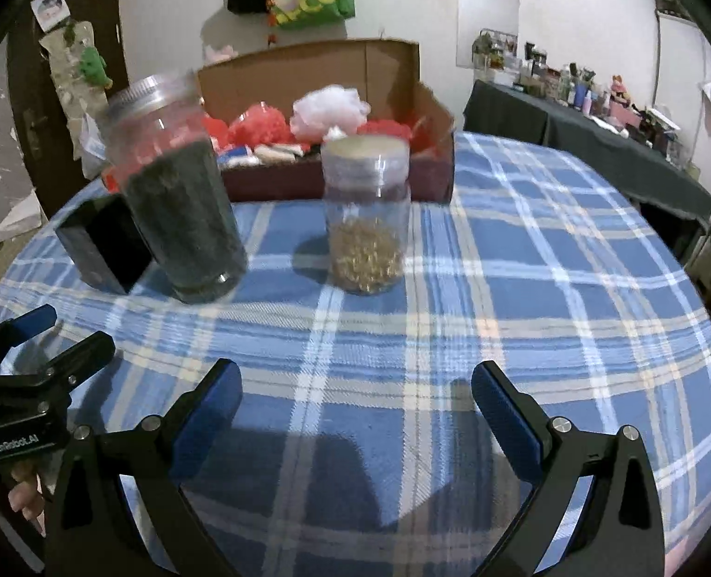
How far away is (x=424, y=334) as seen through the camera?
0.139 m

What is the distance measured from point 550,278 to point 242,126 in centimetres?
34.7

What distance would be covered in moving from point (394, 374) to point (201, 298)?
120 millimetres

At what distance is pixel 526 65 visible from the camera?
2.463ft

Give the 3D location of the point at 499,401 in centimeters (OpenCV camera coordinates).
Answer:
(4.8, 3.9, 8.3)

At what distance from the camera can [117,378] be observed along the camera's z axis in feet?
0.392

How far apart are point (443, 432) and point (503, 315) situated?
0.074m

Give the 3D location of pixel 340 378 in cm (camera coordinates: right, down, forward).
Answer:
(-0.7, 4.1, 12.5)

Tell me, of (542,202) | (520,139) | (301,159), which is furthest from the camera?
(520,139)

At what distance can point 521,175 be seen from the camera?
0.269 metres

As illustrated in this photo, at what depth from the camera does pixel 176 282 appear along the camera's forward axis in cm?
14.8

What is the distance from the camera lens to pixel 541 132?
0.551 metres

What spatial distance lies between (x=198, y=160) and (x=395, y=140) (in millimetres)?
96

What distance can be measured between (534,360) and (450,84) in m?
1.351

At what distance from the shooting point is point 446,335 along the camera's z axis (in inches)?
5.40

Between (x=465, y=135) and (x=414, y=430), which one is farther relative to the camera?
(x=465, y=135)

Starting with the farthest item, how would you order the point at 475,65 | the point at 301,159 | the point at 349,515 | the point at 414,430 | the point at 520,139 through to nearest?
1. the point at 475,65
2. the point at 520,139
3. the point at 301,159
4. the point at 414,430
5. the point at 349,515

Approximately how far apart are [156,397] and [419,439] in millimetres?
130

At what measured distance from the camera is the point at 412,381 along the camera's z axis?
0.122 metres

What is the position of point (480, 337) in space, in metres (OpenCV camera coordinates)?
(0.063, 0.025, 0.134)

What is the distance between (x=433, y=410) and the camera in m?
0.111

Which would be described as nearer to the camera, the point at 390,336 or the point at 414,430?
the point at 414,430

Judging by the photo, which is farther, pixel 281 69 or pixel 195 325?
pixel 281 69
